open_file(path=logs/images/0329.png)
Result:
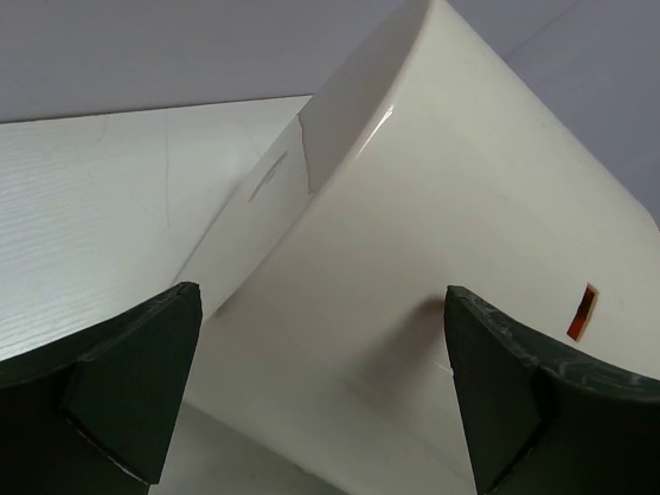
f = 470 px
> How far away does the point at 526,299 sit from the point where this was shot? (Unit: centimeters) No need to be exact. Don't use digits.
Sixteen centimetres.
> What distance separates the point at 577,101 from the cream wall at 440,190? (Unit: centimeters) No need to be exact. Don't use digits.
Sixty-seven centimetres.
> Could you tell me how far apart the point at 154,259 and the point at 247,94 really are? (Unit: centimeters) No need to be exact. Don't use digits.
Twenty centimetres.
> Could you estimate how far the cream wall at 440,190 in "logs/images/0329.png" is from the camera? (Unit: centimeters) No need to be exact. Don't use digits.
Fifteen centimetres.
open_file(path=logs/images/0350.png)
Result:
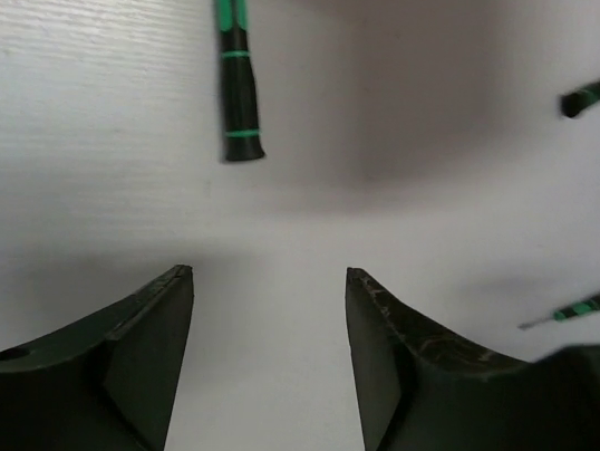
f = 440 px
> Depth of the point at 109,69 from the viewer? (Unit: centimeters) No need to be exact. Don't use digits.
Eighteen centimetres.
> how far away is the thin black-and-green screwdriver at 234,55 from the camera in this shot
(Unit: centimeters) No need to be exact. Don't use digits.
Twenty centimetres.
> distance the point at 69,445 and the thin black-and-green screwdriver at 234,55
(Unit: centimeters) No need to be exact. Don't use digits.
Seventeen centimetres.
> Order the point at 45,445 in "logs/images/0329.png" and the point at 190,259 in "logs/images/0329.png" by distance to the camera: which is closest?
The point at 45,445 in "logs/images/0329.png".
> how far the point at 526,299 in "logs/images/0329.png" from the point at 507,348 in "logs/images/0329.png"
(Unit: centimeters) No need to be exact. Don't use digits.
Seven centimetres.
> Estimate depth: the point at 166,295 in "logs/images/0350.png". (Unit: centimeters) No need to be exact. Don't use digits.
Twelve centimetres.
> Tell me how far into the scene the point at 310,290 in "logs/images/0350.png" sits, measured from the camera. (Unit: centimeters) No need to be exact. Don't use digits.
Twenty-seven centimetres.
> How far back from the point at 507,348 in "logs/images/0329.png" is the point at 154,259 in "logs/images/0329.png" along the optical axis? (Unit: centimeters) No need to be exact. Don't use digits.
Twenty-four centimetres.
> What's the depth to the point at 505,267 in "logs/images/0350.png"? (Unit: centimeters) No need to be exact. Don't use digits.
Thirty-six centimetres.
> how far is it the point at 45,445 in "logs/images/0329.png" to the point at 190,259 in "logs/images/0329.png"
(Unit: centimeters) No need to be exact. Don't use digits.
Twenty-five centimetres.
